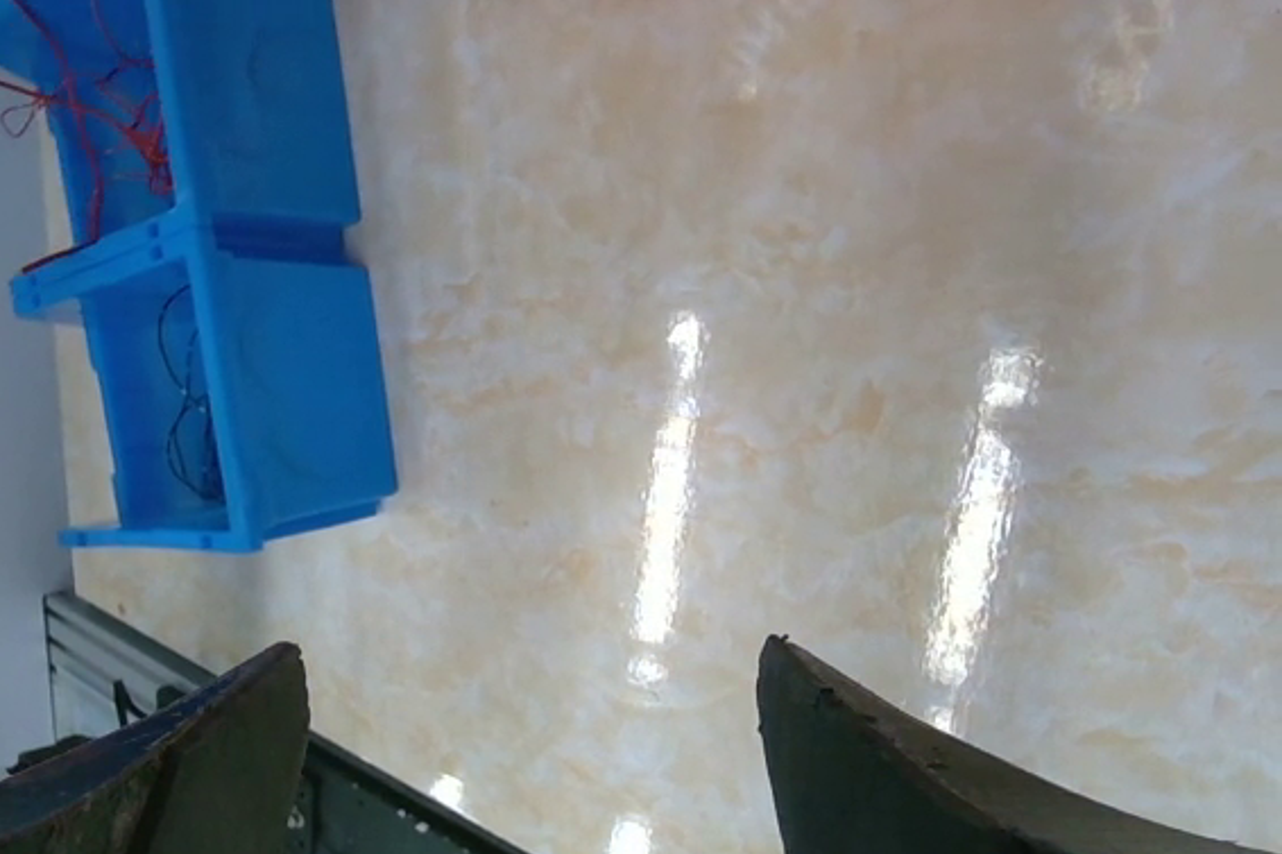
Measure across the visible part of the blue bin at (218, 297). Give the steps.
Physical size ≈ 19.3 cm
Opposite edges: (15, 281), (340, 237)
Size in pixels = sqrt((340 - 15)^2 + (281 - 237)^2) = 328 px
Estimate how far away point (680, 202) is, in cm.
37.5
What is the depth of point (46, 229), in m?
0.754
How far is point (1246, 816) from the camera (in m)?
0.293
